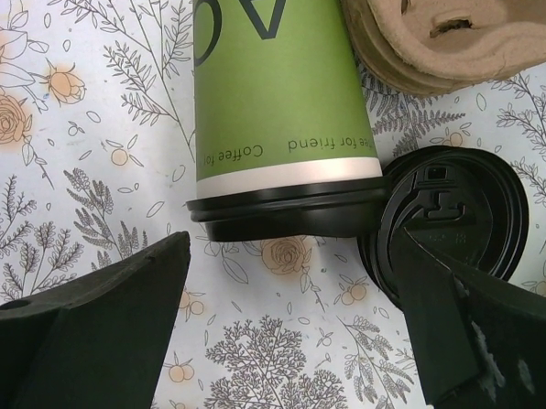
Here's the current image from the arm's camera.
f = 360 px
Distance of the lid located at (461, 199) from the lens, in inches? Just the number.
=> 7.7
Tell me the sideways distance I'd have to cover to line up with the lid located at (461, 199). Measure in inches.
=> right: 3.6
